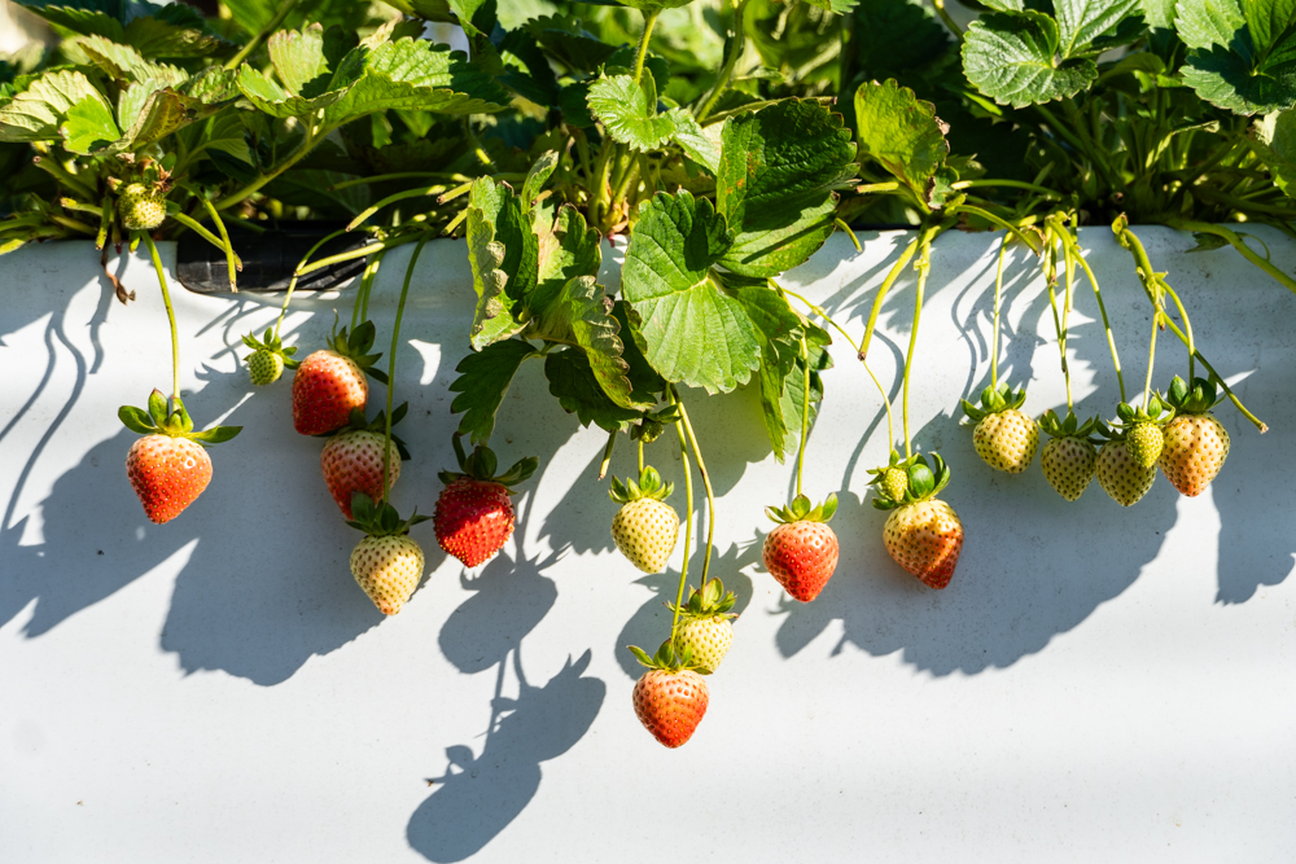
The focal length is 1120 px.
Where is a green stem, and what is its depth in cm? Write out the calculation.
Location: (394, 364)
Endpoints: (379, 501), (420, 240)
Size in the image = √((420 − 379)² + (501 − 240)²) = 264 px
Physical size ≈ 9.3 cm
Depth = focal length × physical size ÷ size in the image = 1120 × 9.3 ÷ 264 = 39.5 cm
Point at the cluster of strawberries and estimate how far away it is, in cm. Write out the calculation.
Location: (1108, 446)
Endpoints: (973, 441), (1227, 443)
Size in the image = √((1227 − 973)² + (443 − 441)²) = 254 px
Physical size ≈ 9.3 cm
Depth = focal length × physical size ÷ size in the image = 1120 × 9.3 ÷ 254 = 41.0 cm
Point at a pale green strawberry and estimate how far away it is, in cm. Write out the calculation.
Location: (644, 521)
Endpoints: (644, 468), (652, 571)
Size in the image = √((652 − 644)² + (571 − 468)²) = 103 px
Physical size ≈ 3.7 cm
Depth = focal length × physical size ÷ size in the image = 1120 × 3.7 ÷ 103 = 40.2 cm
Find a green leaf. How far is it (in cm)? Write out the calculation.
Location: (688, 295)
Endpoints: (657, 194), (717, 391)
Size in the image = √((717 − 657)² + (391 − 194)²) = 206 px
Physical size ≈ 6.7 cm
Depth = focal length × physical size ÷ size in the image = 1120 × 6.7 ÷ 206 = 36.4 cm
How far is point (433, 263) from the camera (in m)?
0.42
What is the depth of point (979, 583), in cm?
43.2
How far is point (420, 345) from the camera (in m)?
0.42
